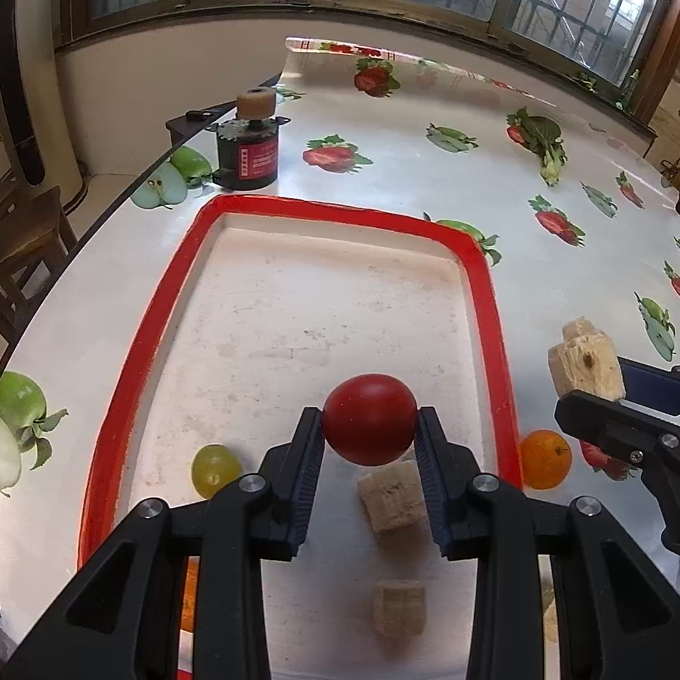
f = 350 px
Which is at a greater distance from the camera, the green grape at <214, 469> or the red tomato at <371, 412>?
The green grape.
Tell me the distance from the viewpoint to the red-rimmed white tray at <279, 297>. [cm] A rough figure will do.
Roughly 22 cm.
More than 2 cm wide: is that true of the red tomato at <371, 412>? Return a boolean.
True
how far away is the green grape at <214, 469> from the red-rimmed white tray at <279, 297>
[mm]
Roughly 121 mm.
